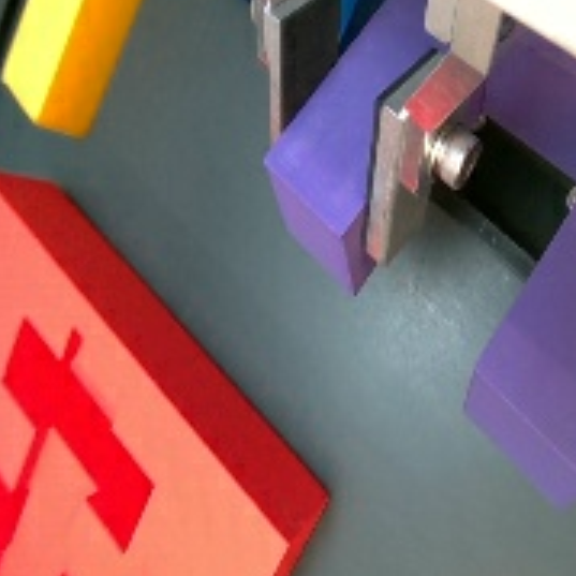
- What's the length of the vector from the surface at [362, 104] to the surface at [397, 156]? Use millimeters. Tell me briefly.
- They're about 43 millimeters apart.
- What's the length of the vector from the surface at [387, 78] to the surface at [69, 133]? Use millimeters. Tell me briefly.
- They're about 224 millimeters apart.
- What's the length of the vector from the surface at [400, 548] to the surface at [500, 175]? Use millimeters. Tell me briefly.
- They're about 140 millimeters apart.
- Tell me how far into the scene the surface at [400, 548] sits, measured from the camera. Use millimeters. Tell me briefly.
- The camera is 242 millimeters from the surface at [400, 548].
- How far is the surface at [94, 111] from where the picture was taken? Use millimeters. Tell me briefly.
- About 319 millimeters.
